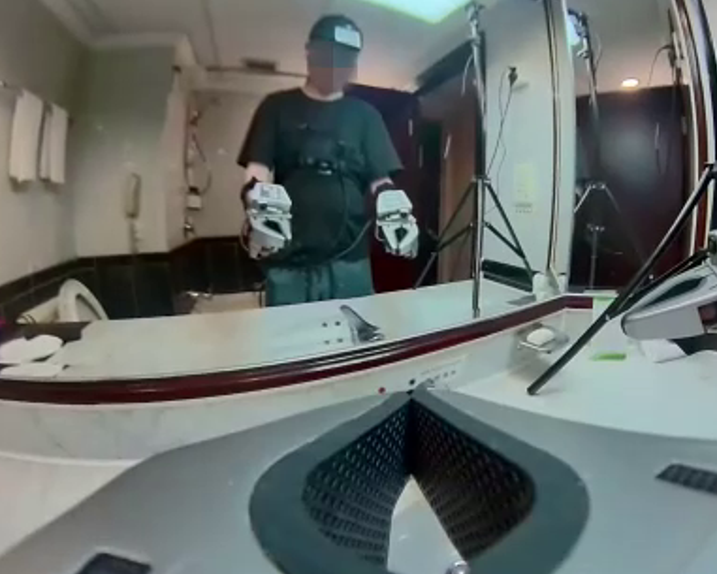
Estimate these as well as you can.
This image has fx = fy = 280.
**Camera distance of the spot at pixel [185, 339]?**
About 746 mm

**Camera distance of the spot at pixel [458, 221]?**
About 882 mm

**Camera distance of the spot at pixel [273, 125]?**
About 799 mm

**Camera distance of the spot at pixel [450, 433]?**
About 84 mm

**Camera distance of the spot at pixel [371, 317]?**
About 890 mm

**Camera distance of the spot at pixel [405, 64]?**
About 1678 mm

